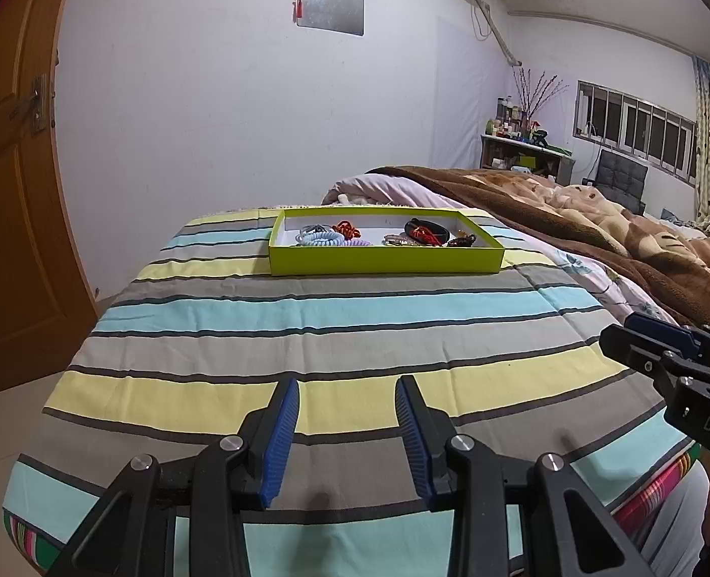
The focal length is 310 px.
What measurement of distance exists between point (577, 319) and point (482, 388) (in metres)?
0.176

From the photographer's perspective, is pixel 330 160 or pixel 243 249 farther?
pixel 330 160

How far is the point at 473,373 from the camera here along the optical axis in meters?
0.218

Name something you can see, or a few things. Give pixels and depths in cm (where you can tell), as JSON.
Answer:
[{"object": "lime-green tray", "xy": [383, 260], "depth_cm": 33.8}, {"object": "black band", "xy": [433, 228]}, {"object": "chair", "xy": [623, 178]}, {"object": "shelf", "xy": [525, 153], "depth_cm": 217.4}, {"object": "red knot", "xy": [347, 227], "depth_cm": 42.7}]

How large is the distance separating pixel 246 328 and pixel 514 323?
251mm

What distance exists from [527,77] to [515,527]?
3164 millimetres

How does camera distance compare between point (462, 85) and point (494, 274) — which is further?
point (462, 85)

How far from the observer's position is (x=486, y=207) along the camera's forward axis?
76.8 cm

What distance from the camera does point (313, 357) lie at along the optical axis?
8.99 inches

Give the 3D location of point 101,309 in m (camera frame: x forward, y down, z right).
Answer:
(0.998, 0.077, -1.085)

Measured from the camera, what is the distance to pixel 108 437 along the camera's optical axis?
0.140m

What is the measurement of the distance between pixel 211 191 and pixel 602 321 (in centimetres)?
139.2

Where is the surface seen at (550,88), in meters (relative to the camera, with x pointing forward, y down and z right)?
(1.888, -1.785, 1.714)

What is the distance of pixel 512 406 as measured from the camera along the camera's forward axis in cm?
18.7

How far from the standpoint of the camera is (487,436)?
16.7 centimetres

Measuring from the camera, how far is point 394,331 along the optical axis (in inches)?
10.26

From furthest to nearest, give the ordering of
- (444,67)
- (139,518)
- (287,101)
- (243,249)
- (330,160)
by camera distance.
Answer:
1. (444,67)
2. (330,160)
3. (287,101)
4. (243,249)
5. (139,518)

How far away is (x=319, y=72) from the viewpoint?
123.8 centimetres
